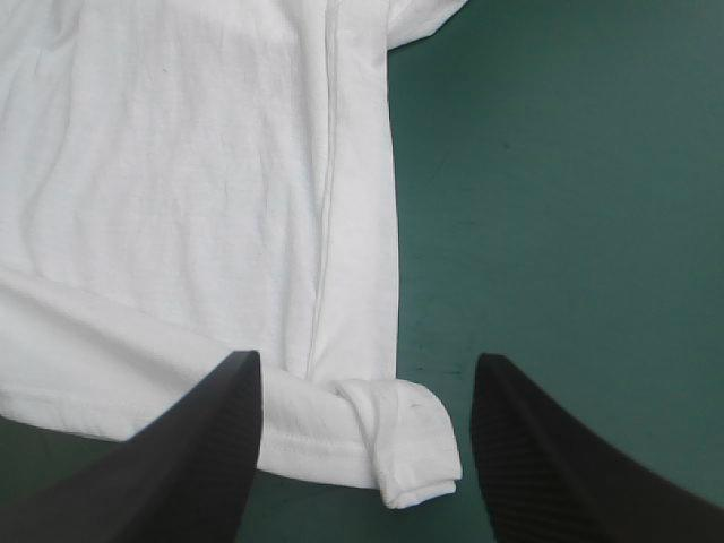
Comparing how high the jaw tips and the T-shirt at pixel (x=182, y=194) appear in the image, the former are lower.
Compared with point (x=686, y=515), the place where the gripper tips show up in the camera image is higher.
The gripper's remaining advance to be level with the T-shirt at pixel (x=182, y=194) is 22.7 centimetres.
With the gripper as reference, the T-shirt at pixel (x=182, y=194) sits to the left.
